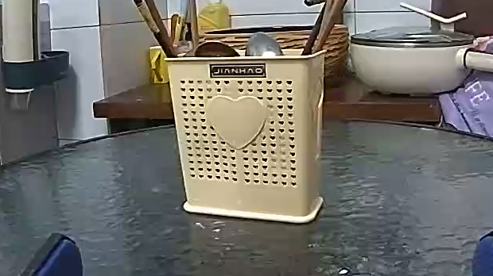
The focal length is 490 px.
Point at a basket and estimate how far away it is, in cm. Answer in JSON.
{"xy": [246, 116], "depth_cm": 43.6}
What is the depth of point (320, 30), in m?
0.463
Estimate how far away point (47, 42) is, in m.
1.167
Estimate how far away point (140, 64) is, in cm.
136.0
